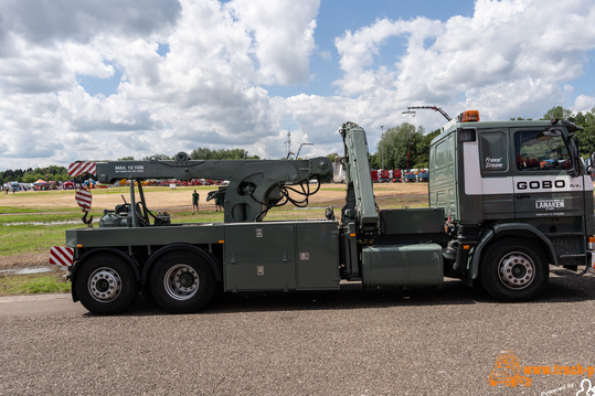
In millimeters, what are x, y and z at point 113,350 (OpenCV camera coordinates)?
(-2244, 1855, 5453)

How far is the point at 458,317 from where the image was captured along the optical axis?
6286 mm

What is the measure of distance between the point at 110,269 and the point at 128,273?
0.96ft

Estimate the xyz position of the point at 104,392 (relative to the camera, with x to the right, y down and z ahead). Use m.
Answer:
(-1.85, 1.86, 4.29)

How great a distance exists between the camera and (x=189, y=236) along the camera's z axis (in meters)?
7.10

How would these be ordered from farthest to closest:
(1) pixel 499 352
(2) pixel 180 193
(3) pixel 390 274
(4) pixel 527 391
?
(2) pixel 180 193
(3) pixel 390 274
(1) pixel 499 352
(4) pixel 527 391

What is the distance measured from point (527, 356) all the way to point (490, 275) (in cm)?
239

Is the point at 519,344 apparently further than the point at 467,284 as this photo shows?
No

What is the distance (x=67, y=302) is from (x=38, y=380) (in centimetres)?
382

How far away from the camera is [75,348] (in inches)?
219

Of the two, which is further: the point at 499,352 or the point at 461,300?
the point at 461,300

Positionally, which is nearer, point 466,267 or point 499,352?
point 499,352

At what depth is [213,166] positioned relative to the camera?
7.93 m

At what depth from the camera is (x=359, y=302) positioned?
7.39m

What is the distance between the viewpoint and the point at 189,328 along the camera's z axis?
6261 millimetres

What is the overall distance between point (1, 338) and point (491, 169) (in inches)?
299

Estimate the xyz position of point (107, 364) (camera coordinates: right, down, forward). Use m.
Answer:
(-2.11, 1.85, 4.99)

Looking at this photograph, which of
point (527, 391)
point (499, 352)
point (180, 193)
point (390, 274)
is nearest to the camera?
point (527, 391)

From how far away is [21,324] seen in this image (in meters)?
6.63

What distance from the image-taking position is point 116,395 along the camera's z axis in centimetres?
421

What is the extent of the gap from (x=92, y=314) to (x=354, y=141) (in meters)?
5.17

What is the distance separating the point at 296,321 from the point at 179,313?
1968 millimetres

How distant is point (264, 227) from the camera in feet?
23.3
